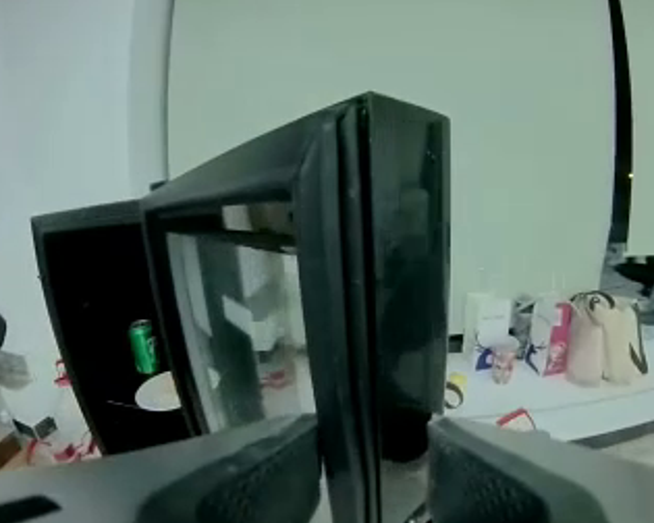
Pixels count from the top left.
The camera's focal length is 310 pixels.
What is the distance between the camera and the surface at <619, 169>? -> Roughly 83.7cm.
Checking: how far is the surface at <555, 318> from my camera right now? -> It's 85.5cm away.
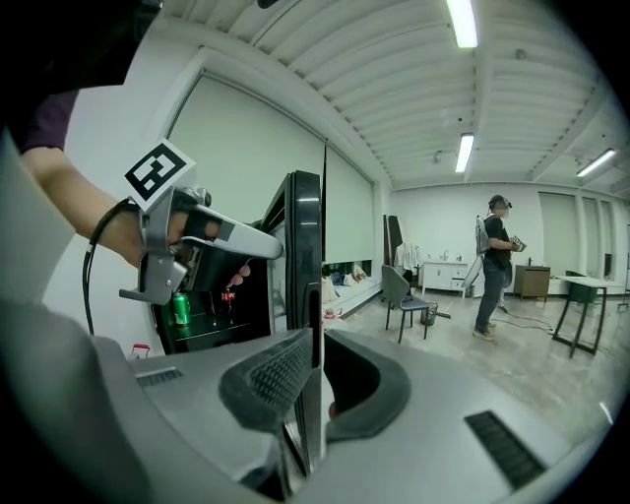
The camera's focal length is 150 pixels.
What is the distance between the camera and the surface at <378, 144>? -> Roughly 217.5cm.
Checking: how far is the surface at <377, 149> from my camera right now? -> It's 231.4cm away.
